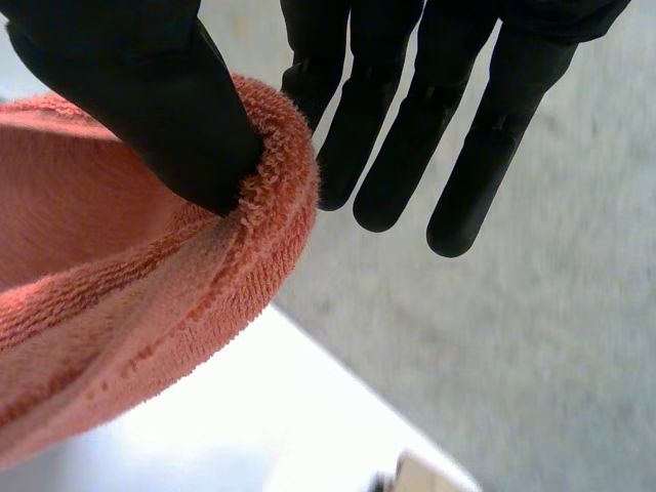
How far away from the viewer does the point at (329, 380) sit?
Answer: Around 28.2 inches
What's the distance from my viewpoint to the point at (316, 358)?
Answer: Around 29.7 inches
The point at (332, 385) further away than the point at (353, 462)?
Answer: Yes
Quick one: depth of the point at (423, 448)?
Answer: Around 28.6 inches
